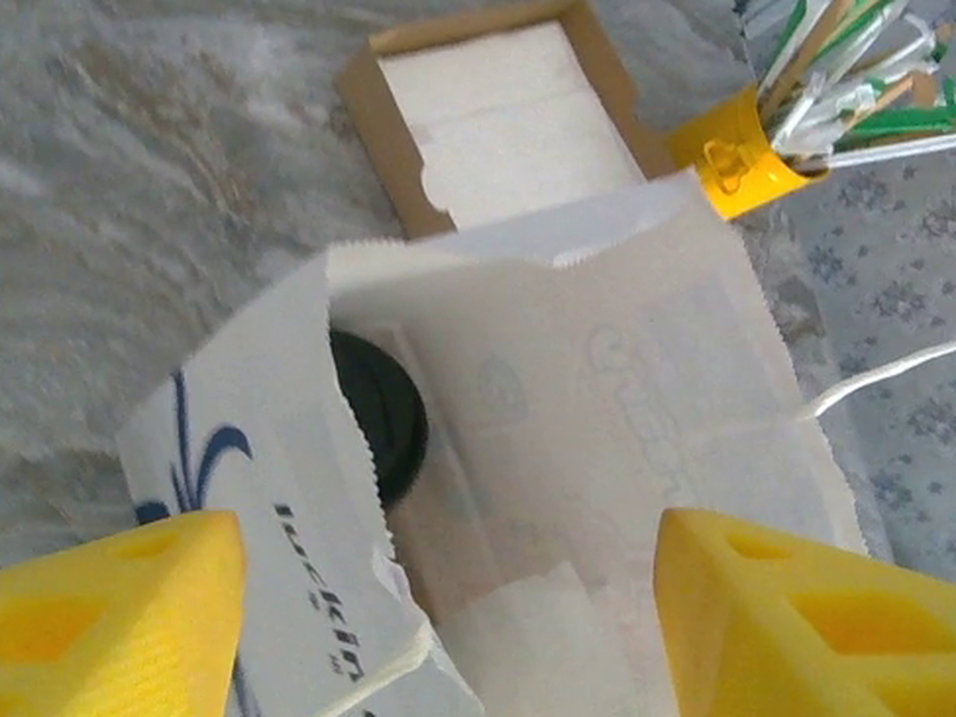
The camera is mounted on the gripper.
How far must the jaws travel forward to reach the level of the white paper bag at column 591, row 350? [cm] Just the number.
14.7

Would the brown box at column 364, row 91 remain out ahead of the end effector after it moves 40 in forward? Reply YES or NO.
NO

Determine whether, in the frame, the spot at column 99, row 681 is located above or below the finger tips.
below

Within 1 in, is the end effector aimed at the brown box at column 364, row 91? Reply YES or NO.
NO

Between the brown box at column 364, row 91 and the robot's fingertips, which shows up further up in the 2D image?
the brown box at column 364, row 91

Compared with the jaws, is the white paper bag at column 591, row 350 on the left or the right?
right

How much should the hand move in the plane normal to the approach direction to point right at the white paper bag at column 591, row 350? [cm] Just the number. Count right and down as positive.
[4.7, 6.2]

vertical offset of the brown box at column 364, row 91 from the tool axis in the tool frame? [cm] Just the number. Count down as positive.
4.1

